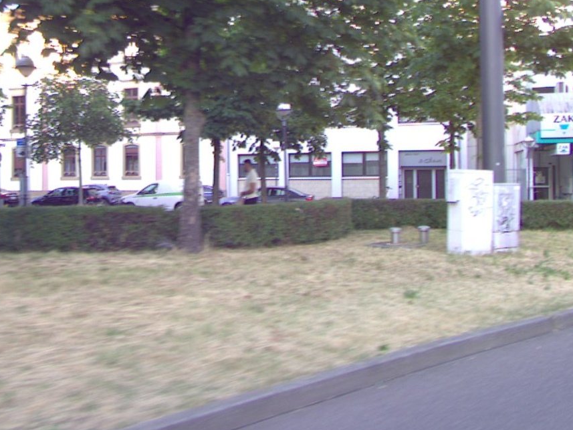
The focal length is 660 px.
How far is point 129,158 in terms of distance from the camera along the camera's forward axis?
145 feet

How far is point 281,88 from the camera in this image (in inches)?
444

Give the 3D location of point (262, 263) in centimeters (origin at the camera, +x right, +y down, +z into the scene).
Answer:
(-36, 66, 948)

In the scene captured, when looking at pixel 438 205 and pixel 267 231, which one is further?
pixel 438 205

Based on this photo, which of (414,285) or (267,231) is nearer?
(414,285)

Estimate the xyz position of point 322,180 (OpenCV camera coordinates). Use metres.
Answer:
(2.00, -1.97, 41.02)

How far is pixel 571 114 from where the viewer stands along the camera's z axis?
3614cm

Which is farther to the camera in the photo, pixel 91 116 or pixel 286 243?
pixel 91 116

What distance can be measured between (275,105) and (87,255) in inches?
509

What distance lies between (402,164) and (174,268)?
3278 centimetres

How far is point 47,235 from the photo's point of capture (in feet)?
37.1

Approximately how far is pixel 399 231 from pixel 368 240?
1.73 meters

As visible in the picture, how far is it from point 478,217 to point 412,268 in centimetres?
307

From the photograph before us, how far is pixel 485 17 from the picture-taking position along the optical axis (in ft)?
45.1

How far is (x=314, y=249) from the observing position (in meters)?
12.0

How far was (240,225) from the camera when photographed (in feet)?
41.4

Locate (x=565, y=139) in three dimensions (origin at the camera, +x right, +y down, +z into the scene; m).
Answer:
(13.48, -3.71, 36.52)

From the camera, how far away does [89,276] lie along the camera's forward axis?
7832 mm

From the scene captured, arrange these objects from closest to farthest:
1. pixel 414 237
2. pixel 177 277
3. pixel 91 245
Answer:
pixel 177 277 → pixel 91 245 → pixel 414 237

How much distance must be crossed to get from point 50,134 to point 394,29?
23.0 metres

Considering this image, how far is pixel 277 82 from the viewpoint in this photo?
1144 centimetres

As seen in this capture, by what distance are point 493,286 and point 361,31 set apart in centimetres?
441

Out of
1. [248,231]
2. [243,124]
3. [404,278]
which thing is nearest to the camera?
[404,278]
